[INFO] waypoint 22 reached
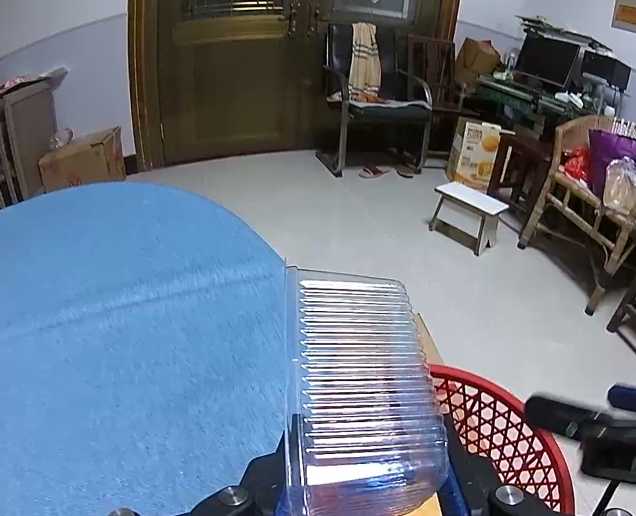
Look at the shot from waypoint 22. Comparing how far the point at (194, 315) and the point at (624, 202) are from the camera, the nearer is the point at (194, 315).
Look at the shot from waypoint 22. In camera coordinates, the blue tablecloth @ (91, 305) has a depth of 32 centimeters.
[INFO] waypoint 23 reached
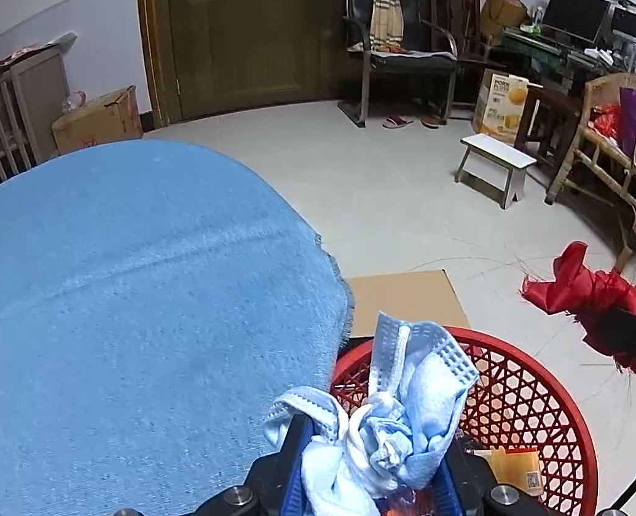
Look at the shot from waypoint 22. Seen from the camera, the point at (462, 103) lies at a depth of 248 centimeters.
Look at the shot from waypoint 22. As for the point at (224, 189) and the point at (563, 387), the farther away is the point at (224, 189).
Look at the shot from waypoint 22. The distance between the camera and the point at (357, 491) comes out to 8 centimeters.
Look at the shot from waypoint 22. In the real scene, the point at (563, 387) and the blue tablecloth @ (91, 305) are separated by 123 centimeters, point to point.
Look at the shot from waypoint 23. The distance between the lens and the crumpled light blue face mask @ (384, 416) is 10 centimeters.
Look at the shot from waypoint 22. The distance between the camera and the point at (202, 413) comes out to 23 centimeters.
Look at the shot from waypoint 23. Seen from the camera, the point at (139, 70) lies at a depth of 207 centimeters.
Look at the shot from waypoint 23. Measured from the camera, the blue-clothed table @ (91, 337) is 26 centimeters away.
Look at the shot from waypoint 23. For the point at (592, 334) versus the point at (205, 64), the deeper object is the point at (205, 64).
